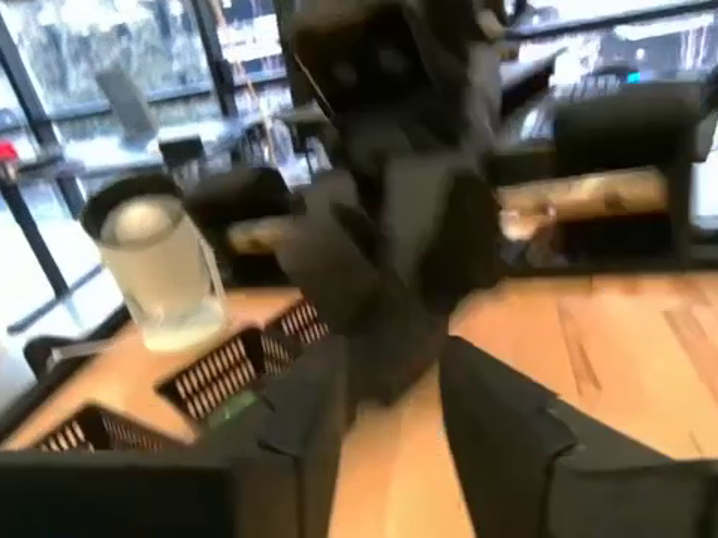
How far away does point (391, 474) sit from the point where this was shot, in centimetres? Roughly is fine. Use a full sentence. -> The z-distance from the camera to point (391, 474) is 36 cm.
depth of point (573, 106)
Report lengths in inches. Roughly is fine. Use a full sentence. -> From the lens, point (573, 106) is about 6 in away.
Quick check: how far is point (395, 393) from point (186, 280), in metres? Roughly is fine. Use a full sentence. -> The Euclidean distance from point (395, 393) to point (186, 280) measures 0.26 m.
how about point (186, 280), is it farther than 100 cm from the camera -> no
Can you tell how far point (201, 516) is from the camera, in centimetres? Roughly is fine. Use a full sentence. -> The camera sees point (201, 516) at a depth of 4 cm.
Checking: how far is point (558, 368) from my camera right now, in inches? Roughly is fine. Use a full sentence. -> In camera coordinates, point (558, 368) has a depth of 17 in.
